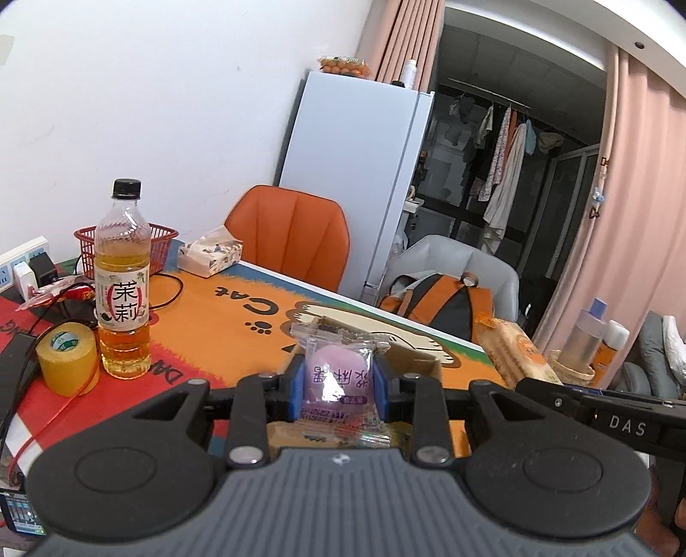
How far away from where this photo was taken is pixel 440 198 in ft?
10.67

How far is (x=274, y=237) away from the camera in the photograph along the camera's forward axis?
3.895ft

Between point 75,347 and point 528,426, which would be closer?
point 528,426

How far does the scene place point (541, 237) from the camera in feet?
8.96

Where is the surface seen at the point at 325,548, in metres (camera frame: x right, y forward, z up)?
(-0.002, 0.037, -0.040)

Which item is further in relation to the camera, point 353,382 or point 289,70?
point 289,70

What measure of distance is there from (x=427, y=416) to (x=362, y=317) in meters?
0.58

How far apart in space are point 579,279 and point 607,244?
287 millimetres

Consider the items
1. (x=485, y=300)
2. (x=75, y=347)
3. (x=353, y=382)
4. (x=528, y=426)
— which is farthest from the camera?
(x=485, y=300)

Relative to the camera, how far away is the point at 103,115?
0.46 metres

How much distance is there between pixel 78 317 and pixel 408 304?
84.0 centimetres

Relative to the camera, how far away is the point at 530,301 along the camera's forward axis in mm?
1727

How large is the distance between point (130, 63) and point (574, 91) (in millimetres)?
2793

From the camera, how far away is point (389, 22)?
4.421ft

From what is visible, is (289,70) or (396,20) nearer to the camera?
(289,70)

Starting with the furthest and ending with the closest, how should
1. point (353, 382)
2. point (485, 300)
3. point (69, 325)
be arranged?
point (485, 300) > point (69, 325) > point (353, 382)

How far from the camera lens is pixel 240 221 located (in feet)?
3.62

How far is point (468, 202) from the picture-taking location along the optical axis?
3.12m

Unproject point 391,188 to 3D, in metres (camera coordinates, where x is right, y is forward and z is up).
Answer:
(0.203, 1.207, 0.384)

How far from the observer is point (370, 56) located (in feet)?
4.75

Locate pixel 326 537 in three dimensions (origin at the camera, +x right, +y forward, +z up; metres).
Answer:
(-0.002, 0.039, -0.040)

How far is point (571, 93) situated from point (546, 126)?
661mm

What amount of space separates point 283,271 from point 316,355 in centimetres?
111.3
